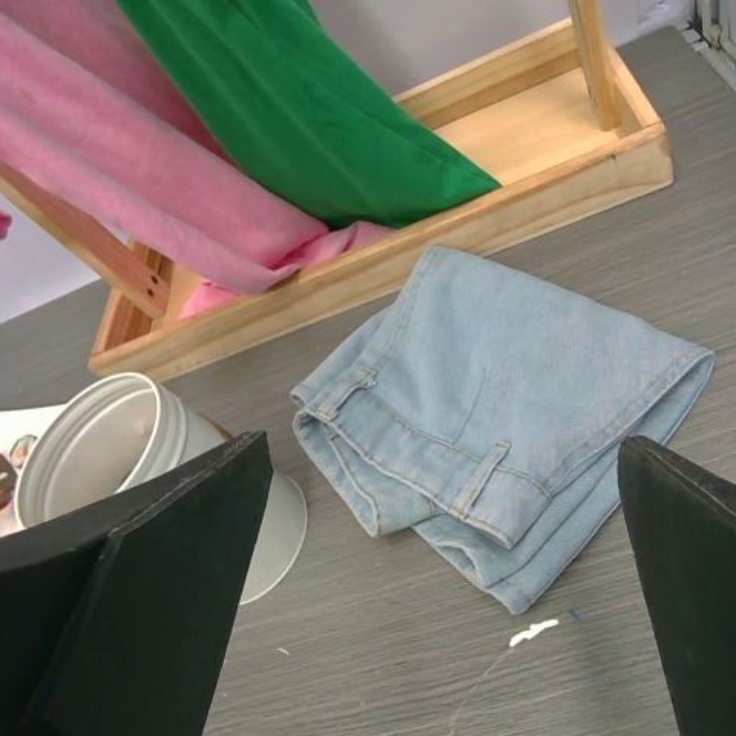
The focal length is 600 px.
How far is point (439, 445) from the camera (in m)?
0.418
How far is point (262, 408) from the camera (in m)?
0.533
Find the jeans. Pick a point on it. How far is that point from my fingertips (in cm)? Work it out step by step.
Where the fingertips would meet: pixel (441, 447), depth ≈ 14.9 cm
Jeans: pixel (466, 420), depth ≈ 42.7 cm
Forward = object depth − fingertip depth = 42.7 − 14.9 = 27.8 cm
Right of the fingertips ≈ 1.4 cm
Down from the fingertips ≈ 1.4 cm
Straight-line distance = √(forward² + right² + down²) = √(27.8² + 1.4² + 1.4²) = 27.9 cm
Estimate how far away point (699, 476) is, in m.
0.112
